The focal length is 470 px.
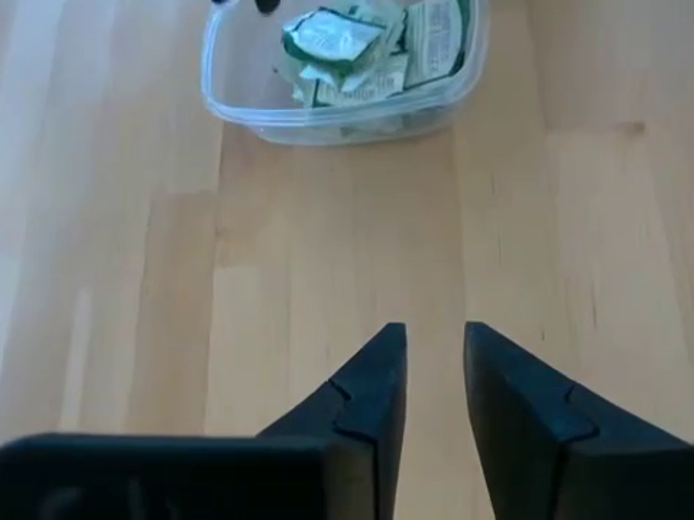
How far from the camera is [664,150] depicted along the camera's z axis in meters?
0.22

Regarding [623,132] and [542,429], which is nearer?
[542,429]

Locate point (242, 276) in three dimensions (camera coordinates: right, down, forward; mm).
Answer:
(-59, 10, 269)

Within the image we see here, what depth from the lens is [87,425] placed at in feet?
0.89

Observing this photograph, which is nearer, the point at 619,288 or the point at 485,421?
the point at 485,421

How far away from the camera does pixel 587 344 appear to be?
0.21 m

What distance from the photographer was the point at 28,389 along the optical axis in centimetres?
28.9

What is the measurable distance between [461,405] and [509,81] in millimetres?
176

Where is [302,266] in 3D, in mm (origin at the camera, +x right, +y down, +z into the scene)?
(-24, 4, 261)

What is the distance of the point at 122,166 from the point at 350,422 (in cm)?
30.4

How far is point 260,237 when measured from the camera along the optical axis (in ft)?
0.90

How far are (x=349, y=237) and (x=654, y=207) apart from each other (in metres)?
0.15

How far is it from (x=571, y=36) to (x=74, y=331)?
0.34 meters

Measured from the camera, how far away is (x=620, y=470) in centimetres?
4.2

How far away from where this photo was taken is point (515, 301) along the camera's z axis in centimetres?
22.4

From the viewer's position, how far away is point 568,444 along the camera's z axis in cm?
5.4

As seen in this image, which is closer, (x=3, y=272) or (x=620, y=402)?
(x=620, y=402)
